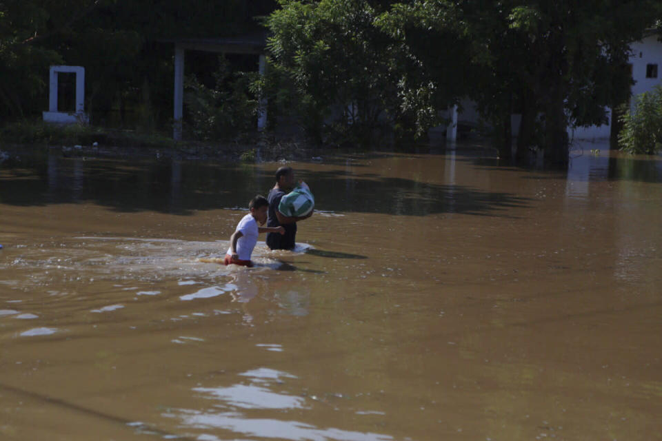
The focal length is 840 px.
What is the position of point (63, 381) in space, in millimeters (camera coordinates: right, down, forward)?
(-1622, 977, 5098)

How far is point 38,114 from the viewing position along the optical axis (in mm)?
33344

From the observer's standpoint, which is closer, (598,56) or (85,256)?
(85,256)

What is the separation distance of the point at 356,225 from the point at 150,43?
24080 millimetres

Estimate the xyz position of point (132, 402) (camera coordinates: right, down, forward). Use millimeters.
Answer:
(-1133, 1043, 4801)

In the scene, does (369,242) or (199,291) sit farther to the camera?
(369,242)

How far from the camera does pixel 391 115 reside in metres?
29.8

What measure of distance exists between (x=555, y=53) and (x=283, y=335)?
20161 millimetres

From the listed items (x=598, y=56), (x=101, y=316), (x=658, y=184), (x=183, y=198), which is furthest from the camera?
(x=598, y=56)

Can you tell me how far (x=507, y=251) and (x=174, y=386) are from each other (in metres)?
6.30

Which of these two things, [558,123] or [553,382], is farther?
[558,123]

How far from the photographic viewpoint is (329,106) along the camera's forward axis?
30016 millimetres

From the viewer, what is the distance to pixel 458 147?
1225 inches

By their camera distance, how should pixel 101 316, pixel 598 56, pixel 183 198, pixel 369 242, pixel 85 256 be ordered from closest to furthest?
1. pixel 101 316
2. pixel 85 256
3. pixel 369 242
4. pixel 183 198
5. pixel 598 56

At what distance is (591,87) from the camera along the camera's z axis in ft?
82.7

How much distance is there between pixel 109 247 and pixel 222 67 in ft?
61.4

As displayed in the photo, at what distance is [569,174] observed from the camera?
72.7 ft

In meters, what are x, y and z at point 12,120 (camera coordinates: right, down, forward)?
(-11.52, -3.60, 30.34)

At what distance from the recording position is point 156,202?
14.2m

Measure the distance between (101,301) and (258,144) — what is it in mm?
20547

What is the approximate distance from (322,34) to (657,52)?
19.8m

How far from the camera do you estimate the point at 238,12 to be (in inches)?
1345

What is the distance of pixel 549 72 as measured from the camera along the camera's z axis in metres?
24.6
